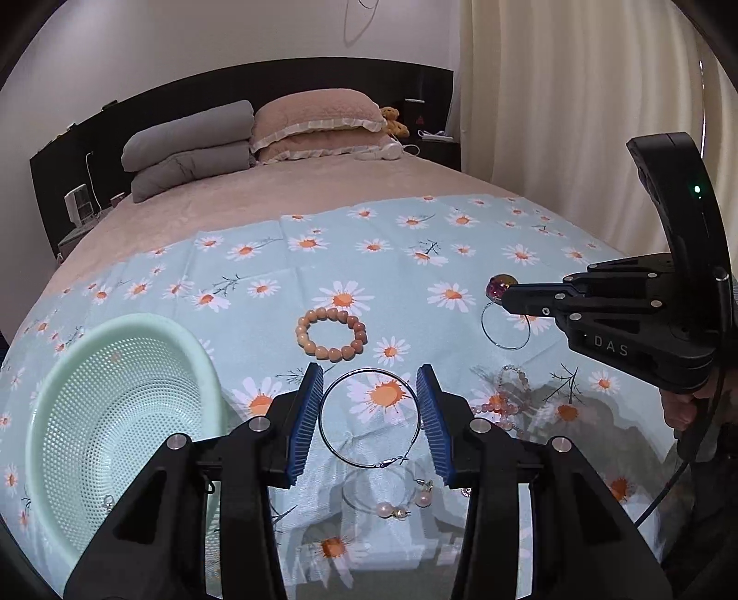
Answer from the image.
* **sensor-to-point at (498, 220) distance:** 0.532 metres
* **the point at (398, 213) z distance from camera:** 0.539 metres
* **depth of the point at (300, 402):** 0.087 metres
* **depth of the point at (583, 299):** 0.125 metres
